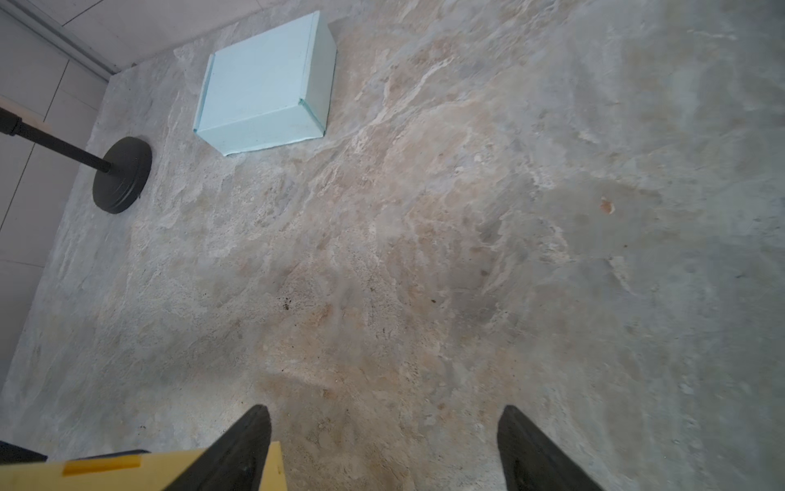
(1) Give me the side offset to the light blue box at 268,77, measured from the fingertips.
Solution: left by 4.3 inches
(2) What is the depth value of the light blue box?
Solution: about 11.2 inches
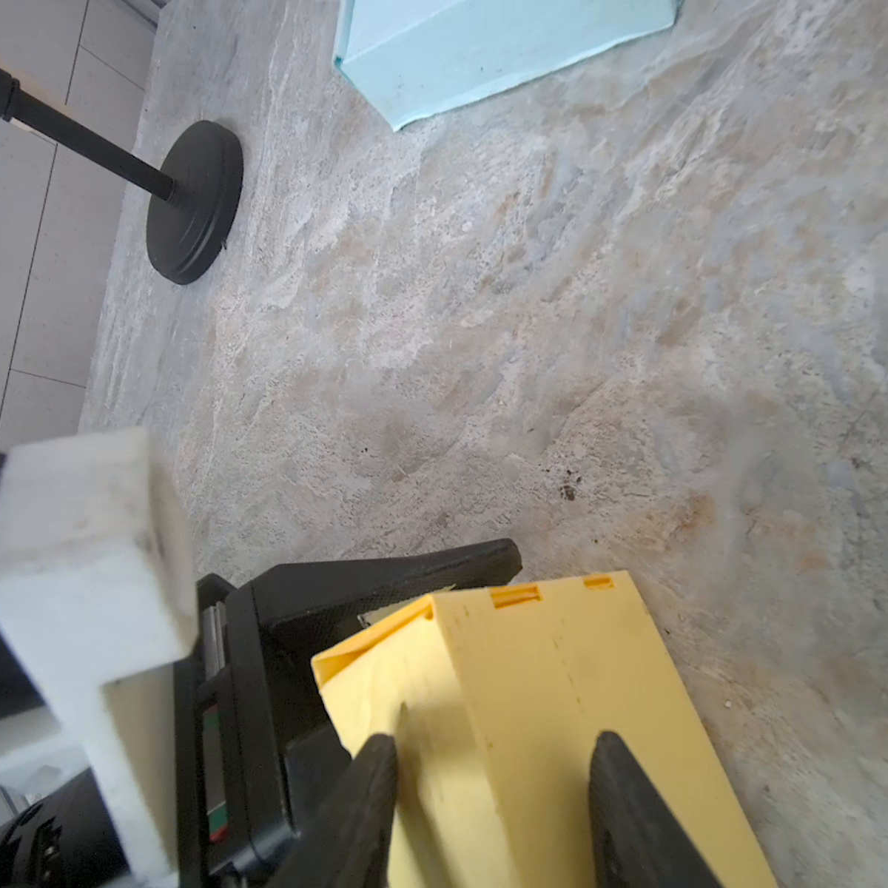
(3) Give me the side offset to the black round-based stand at 187,223, measured from the fingertips.
Solution: left by 8.4 inches
(4) What is the depth value of the black round-based stand at 187,223?
Solution: about 14.3 inches
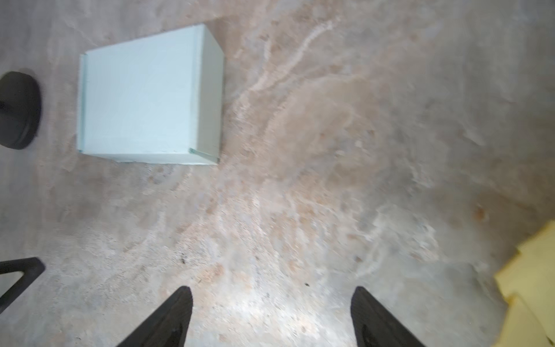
(5) Give me the side offset to the light blue box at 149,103, measured from the fingertips.
Solution: left by 4.3 inches
(6) What is the depth value of the light blue box?
Solution: about 7.3 inches
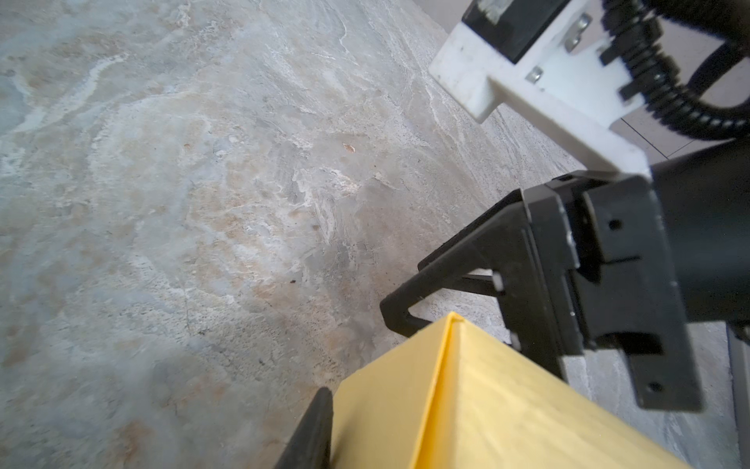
(7) Give me the side offset to the ribbed hose at 639,34, measured from the fingertips.
Solution: right by 3.8 inches
(8) What is the depth value of the ribbed hose at 639,34?
Solution: about 3.6 inches
